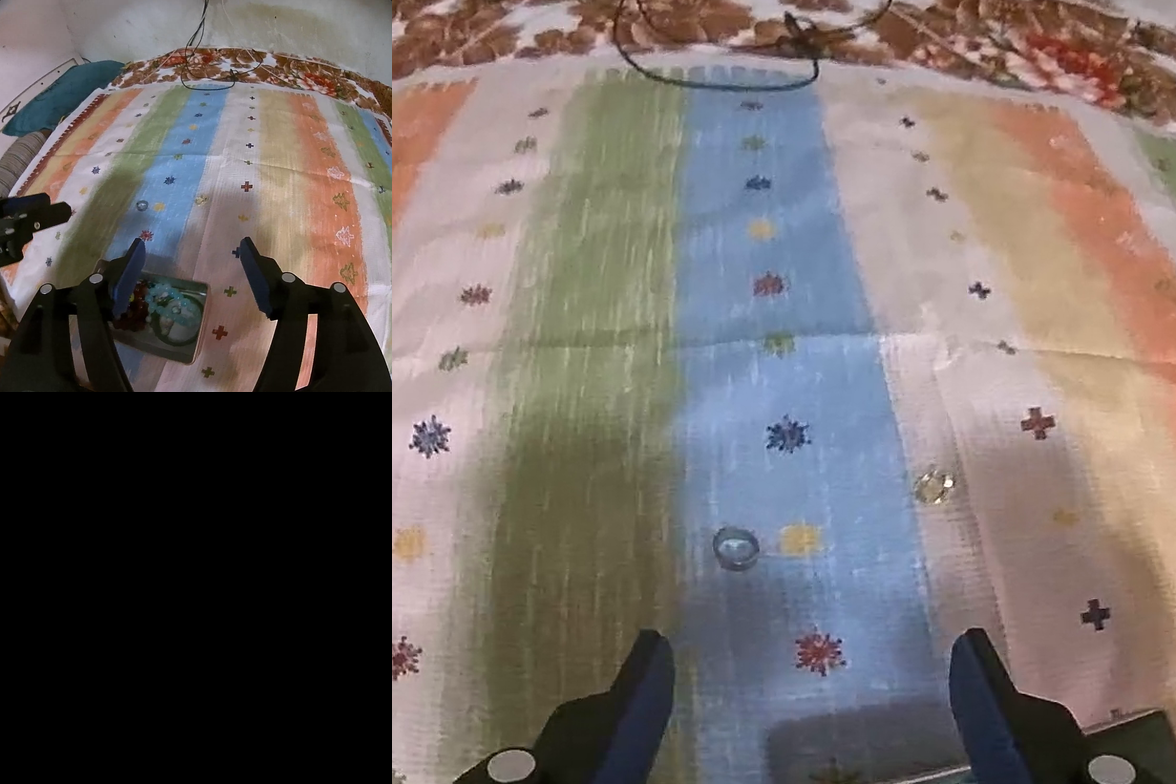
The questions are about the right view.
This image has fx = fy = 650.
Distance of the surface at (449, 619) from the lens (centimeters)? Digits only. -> 24.2
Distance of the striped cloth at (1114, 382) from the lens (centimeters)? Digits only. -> 38.2
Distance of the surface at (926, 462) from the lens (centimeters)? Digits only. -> 32.7
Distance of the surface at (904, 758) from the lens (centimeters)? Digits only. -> 23.1
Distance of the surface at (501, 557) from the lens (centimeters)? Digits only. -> 26.5
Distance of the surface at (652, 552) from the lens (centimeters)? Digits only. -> 27.9
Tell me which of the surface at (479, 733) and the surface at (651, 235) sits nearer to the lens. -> surface at (479, 733)
